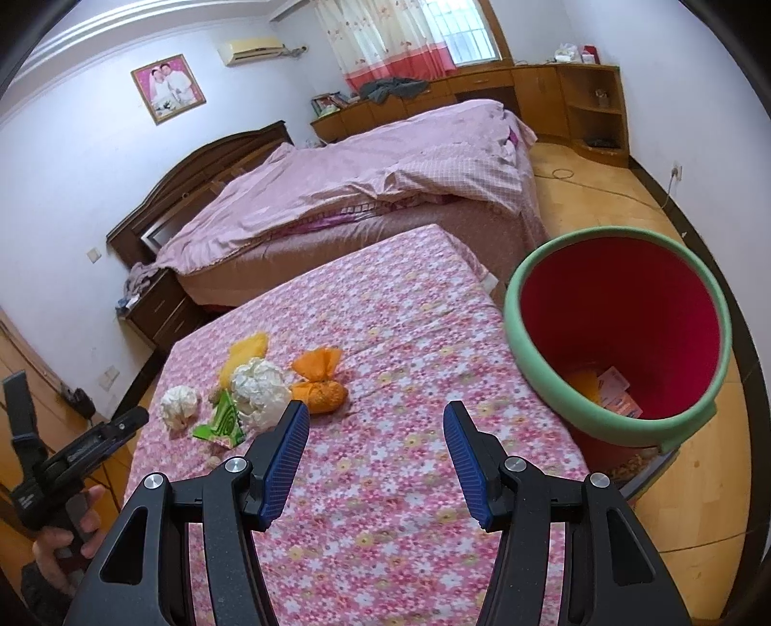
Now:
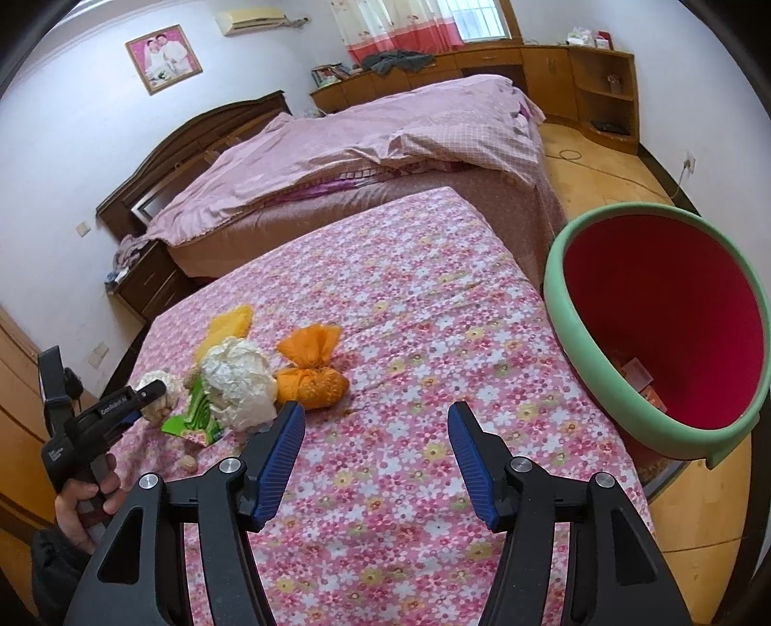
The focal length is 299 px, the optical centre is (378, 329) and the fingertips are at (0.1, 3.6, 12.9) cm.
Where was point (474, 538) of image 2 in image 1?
[442, 505]
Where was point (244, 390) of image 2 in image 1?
[267, 398]
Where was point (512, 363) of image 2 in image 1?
[474, 373]
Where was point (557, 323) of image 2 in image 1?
[512, 342]
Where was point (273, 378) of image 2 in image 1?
[289, 390]
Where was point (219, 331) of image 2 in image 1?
[239, 354]
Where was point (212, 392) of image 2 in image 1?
[240, 401]
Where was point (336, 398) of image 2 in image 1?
[338, 404]
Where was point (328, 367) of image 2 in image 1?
[332, 380]
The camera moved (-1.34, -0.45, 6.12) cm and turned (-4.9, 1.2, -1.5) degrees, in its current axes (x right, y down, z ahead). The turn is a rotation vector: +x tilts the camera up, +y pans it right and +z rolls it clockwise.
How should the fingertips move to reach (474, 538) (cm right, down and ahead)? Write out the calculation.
In image 1: (442, 505)
Lens distortion: too large to triangulate
Estimated depth ≈ 12.3 cm
Right of the camera ≈ 5.0 cm
Down from the camera ≈ 11.0 cm
From the fingertips = (right, down, depth) - fingertips = (5.0, 11.0, 12.3) - (0.1, 3.6, 12.9) = (4.9, 7.4, -0.6) cm
Between the fingers? no
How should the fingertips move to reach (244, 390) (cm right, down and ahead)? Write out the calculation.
In image 1: (267, 398)
Lens distortion: small
Without the rotation = (267, 398) rotated by (4.9, -1.2, 1.5) degrees = (260, 369)
Disparity in y = 369 - 390 = -21 px
Pixels from centre = 369 - 329 = 40 px
Depth = (focal length · move down - pixels from centre · move ahead) / disparity = (299 · (-0.45) - 40 · 6.12) / (-21) = (-134.55 - 244.8) / (-21) = -379.35 / (-21) = 18.1 cm
Right of the camera ≈ -8.9 cm
Down from the camera ≈ 4.1 cm
From the fingertips = (right, down, depth) - fingertips = (-8.9, 4.1, 18.1) - (0.1, 3.6, 12.9) = (-9.0, 0.5, 5.2) cm
Between the fingers? no
